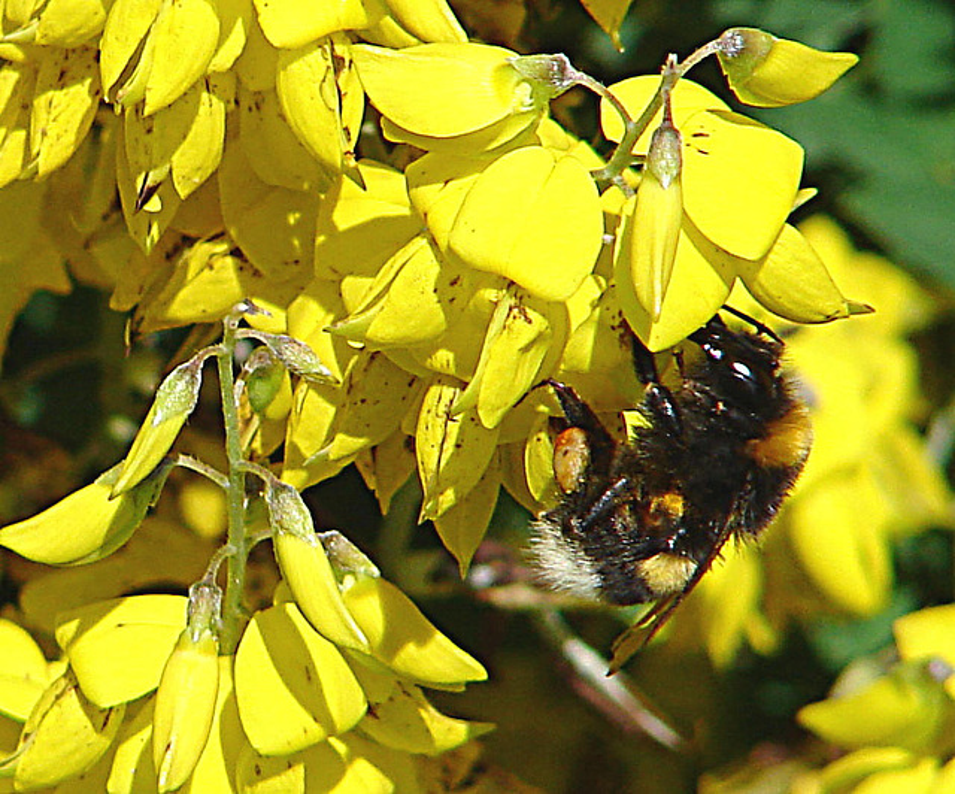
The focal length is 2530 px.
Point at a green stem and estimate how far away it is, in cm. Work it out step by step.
Position in the image: (235, 491)
Opposite edges: (232, 315), (235, 649)
Span in the image = √((235 - 232)² + (649 - 315)²) = 334 px
Real span ≈ 1.9 cm
Depth = focal length · real span / span in the image = 2530 · 1.9 / 334 = 14.4 cm
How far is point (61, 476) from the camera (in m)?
0.187
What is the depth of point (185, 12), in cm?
13.8
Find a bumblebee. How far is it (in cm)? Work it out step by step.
Position in the image: (672, 473)
Opposite edges: (570, 590), (782, 345)
Span in the image = √((782 - 570)² + (590 - 345)²) = 324 px
Real span ≈ 1.9 cm
Depth = focal length · real span / span in the image = 2530 · 1.9 / 324 = 14.8 cm
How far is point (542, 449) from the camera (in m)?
0.147
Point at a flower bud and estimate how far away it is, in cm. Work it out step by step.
Position in the image: (188, 691)
Opposite edges: (167, 790), (209, 585)
Span in the image = √((209 - 167)² + (790 - 585)²) = 209 px
Real span ≈ 1.1 cm
Depth = focal length · real span / span in the image = 2530 · 1.1 / 209 = 13.3 cm
